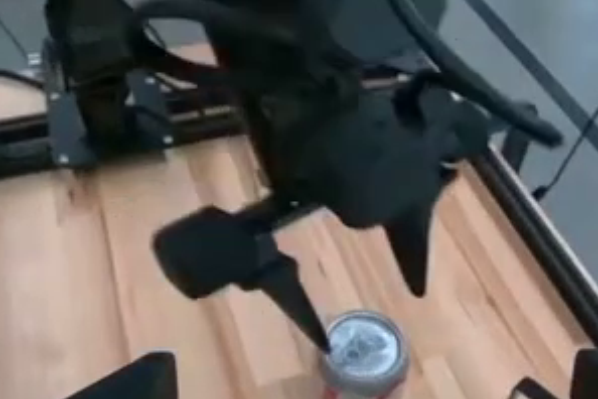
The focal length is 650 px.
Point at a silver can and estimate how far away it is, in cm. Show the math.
Pixel: (359, 379)
Edge pixels: (319, 378), (402, 397)
Size in the image = sqrt((402 - 319)^2 + (397 - 378)^2) = 85 px
Actual size: about 5.7 cm
Distance = focal length * actual size / size in the image = 650 * 5.7 / 85 = 43.6 cm
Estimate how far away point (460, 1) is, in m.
2.66
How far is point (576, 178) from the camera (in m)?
2.01
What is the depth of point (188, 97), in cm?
75.0
